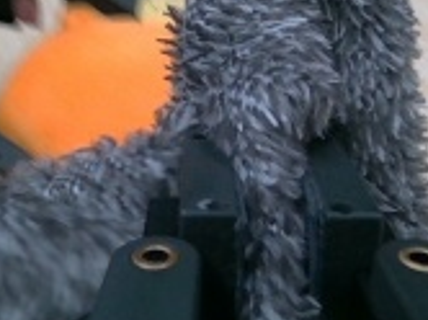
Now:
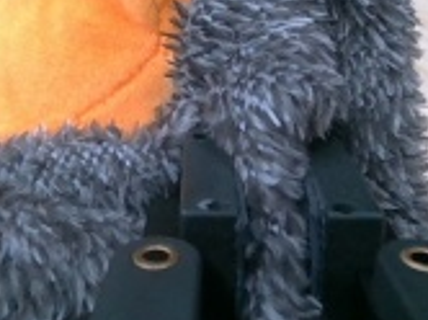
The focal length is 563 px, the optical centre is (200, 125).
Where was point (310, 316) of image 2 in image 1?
moved
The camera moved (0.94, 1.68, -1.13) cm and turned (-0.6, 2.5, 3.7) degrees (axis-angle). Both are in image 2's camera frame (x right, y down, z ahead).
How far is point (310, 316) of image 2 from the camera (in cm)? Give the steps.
Match in image 1: it moved, so can't triangulate
Estimated depth ≈ 7.9 cm
